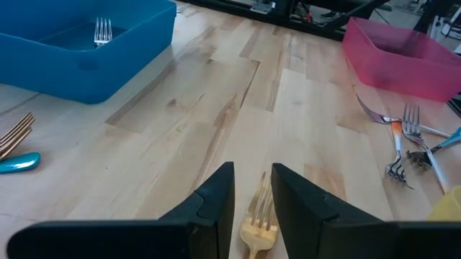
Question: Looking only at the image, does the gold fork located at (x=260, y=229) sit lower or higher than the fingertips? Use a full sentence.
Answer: In the image, the gold fork located at (x=260, y=229) appears lower than the fingertips.

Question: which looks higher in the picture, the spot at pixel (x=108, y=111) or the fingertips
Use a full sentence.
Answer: In the picture, the spot at pixel (x=108, y=111) appears higher than the fingertips.

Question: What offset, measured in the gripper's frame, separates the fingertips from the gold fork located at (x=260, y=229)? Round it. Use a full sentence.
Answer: From the current fingertip position, the gold fork located at (x=260, y=229) is reached by moving 1 cm right, 8 cm down and 5 cm forward.

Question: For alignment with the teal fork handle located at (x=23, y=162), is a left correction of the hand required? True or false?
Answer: true

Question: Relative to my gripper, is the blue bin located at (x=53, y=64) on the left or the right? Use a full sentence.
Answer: Relative to the gripper, the blue bin is on the left.

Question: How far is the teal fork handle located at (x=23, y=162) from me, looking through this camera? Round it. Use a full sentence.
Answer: The scene depth at the teal fork handle located at (x=23, y=162) is 19 cm.

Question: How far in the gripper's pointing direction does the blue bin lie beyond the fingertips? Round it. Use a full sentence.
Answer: The approach-axis offset between the TCP and the blue bin is 14 cm.

